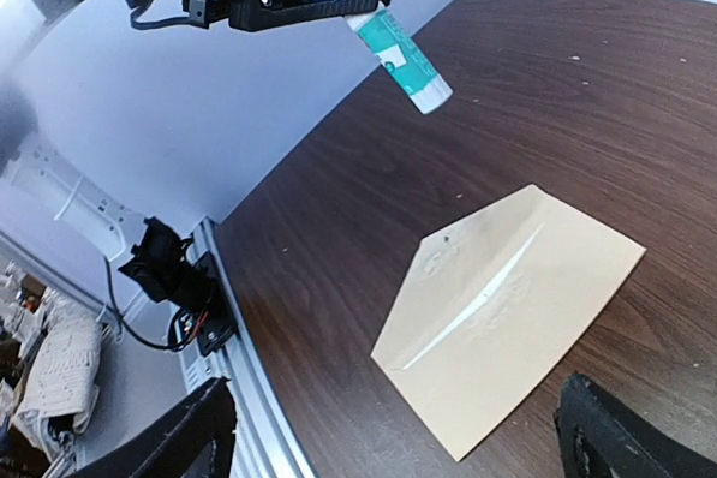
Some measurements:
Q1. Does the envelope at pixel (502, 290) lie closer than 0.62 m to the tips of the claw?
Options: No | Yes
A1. Yes

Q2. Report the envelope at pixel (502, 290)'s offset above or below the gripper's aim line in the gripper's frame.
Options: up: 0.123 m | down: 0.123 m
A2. down: 0.123 m

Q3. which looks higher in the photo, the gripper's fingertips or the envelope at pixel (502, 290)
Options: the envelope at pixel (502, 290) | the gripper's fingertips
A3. the envelope at pixel (502, 290)

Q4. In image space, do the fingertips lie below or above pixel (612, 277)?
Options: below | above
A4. below

